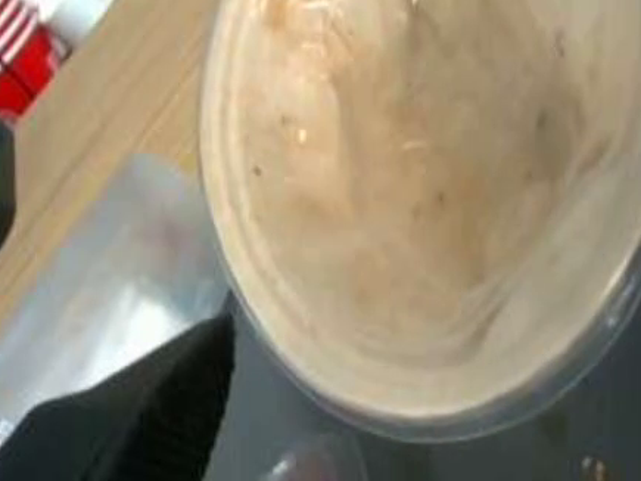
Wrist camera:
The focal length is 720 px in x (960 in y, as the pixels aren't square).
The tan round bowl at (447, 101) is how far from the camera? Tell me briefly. 26.9 centimetres, roughly.
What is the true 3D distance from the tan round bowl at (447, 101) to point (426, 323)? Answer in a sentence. I'd say 10.1 centimetres.
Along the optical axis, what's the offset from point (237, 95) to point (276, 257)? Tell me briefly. About -4.9 centimetres.
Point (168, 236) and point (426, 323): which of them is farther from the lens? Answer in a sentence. Point (168, 236), it's more distant.
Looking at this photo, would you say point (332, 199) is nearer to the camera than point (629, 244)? nope
